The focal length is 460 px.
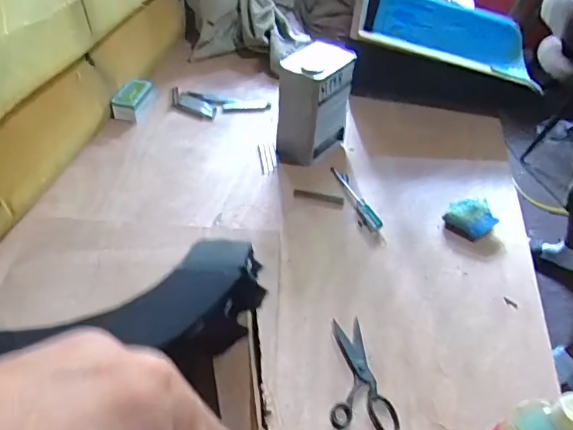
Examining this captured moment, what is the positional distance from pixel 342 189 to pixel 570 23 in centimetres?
178.4

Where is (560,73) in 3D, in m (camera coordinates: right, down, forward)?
(1.307, -0.676, 2.264)

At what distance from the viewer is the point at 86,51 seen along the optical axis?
3.503 ft

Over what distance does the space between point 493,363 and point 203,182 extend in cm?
67.1

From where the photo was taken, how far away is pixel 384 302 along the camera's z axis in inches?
32.81

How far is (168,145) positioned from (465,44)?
99.8 cm

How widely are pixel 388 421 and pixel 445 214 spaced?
46.1cm

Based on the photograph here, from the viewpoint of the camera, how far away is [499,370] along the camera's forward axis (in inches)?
29.73

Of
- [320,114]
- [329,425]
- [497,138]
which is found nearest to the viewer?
[329,425]

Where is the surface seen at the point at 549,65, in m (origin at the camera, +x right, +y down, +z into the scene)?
(1.302, -0.744, 2.347)

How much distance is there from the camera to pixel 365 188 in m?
1.048

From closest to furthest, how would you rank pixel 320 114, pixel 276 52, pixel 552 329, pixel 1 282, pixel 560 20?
pixel 1 282, pixel 320 114, pixel 276 52, pixel 552 329, pixel 560 20

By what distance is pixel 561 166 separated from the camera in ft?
7.395

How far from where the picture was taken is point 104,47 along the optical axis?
1176 mm

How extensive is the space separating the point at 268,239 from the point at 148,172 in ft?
1.144

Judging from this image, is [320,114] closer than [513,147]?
Yes

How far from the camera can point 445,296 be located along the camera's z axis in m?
0.851

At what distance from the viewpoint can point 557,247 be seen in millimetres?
1815

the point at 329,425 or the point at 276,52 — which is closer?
the point at 329,425

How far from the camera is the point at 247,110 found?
129.0cm

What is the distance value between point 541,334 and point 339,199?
0.452 m

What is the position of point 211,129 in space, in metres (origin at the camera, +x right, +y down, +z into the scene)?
(-0.200, -0.227, 1.204)
